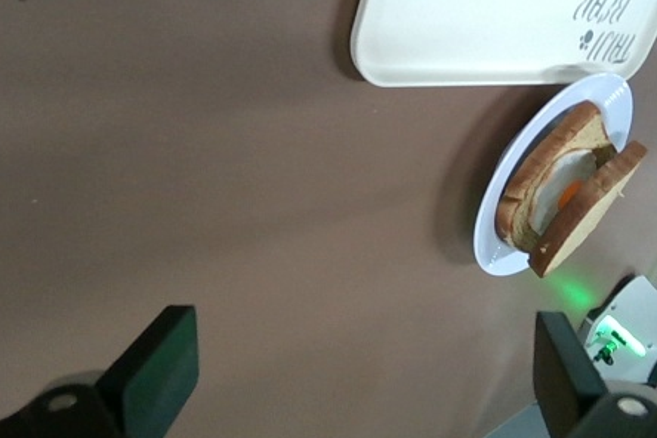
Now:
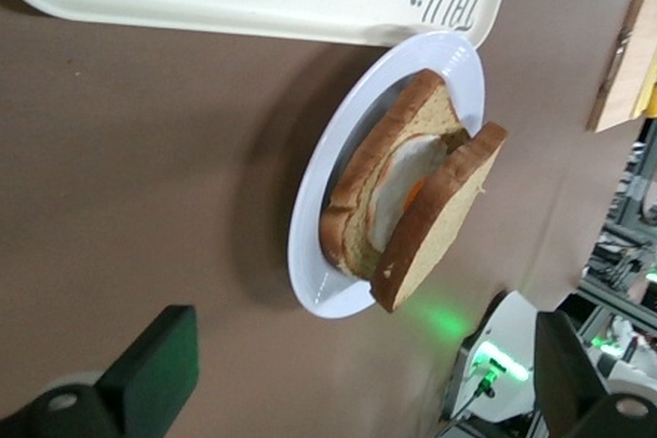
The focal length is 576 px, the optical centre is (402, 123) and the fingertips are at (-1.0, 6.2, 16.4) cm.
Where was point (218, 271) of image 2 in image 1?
[425, 232]
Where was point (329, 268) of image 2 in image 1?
[498, 239]
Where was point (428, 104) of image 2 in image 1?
[585, 128]
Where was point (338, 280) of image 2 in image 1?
[503, 248]
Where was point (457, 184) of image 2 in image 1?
[603, 192]
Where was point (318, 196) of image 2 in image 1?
[499, 189]
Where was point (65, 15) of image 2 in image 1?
[378, 84]
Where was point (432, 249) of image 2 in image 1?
[577, 236]
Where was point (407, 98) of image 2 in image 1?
[569, 122]
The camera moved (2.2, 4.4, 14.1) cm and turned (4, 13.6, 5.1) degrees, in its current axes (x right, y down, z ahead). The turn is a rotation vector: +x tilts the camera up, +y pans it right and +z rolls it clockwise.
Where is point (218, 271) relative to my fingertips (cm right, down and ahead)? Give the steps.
In image 1: (425, 232)
Lens distortion: small
With the camera's turn undone = (425, 232) rotated by (-4, -13.6, -5.1) degrees = (298, 280)
Disparity in x = 298 - 218 = 80 px
Pixels from centre = 298 - 402 = -104 px
Depth = (focal length × move right - pixels from centre × move ahead) / disparity = (576 × 2.2 - (-104) × 14.1) / 80 = (1267.2 - (-1466.4)) / 80 = 2733.6 / 80 = 34.2 cm
Right of the camera = (x - centre x) × depth / focal length = (218 - 402) × 34.2 / 576 = -10.9 cm
Down from the camera = (y - centre y) × depth / focal length = (271 - 123) × 34.2 / 576 = 8.8 cm
From the fingertips = (right, down, depth) - fingertips = (-10.9, 8.8, 34.2) - (-1.0, 6.2, 16.4) = (-9.9, 2.6, 17.8) cm
Would the fingertips close on that exact spot? no
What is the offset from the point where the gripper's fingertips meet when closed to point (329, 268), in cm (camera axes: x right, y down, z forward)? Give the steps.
In image 1: (498, 239)
Lens distortion: small
With the camera's turn undone = (498, 239) rotated by (-4, -13.6, -5.1) degrees = (373, 277)
Disparity in x = 373 - 329 = 44 px
Pixels from centre = 373 - 402 = -29 px
Depth = (focal length × move right - pixels from centre × move ahead) / disparity = (576 × 2.2 - (-29) × 14.1) / 44 = (1267.2 - (-408.9)) / 44 = 1676.1 / 44 = 38.1 cm
Right of the camera = (x - centre x) × depth / focal length = (329 - 402) × 38.1 / 576 = -4.8 cm
Down from the camera = (y - centre y) × depth / focal length = (268 - 123) × 38.1 / 576 = 9.6 cm
From the fingertips = (right, down, depth) - fingertips = (-4.8, 9.6, 38.1) - (-1.0, 6.2, 16.4) = (-3.8, 3.4, 21.7) cm
Would the fingertips close on that exact spot? no
